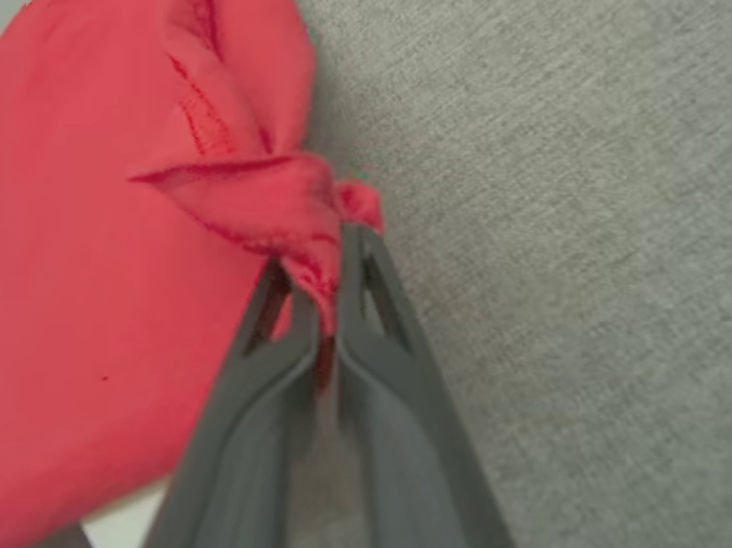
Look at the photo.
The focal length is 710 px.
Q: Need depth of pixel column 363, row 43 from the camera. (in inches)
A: Its depth is about 7.4 in.
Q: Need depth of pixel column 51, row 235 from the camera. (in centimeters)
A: 22.0 cm, roughly.
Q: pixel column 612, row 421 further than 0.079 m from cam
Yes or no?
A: Yes.
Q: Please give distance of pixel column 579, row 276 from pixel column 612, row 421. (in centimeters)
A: Looks like 2.6 cm.
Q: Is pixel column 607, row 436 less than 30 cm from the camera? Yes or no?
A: Yes.
